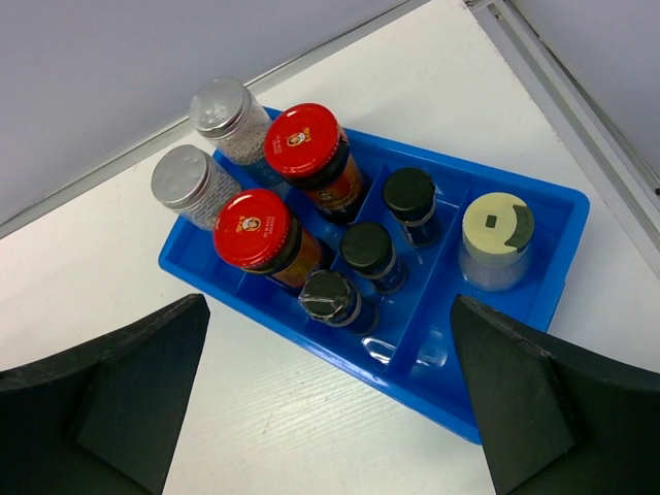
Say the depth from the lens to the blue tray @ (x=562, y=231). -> 309 mm
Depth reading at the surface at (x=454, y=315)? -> 145 mm
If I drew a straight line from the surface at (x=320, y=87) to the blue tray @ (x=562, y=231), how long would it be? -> 343 mm
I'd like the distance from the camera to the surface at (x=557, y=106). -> 424 mm
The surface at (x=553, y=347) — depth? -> 90 mm
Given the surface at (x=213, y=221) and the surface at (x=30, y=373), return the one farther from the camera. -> The surface at (x=213, y=221)
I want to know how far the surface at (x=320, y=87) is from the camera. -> 521 mm
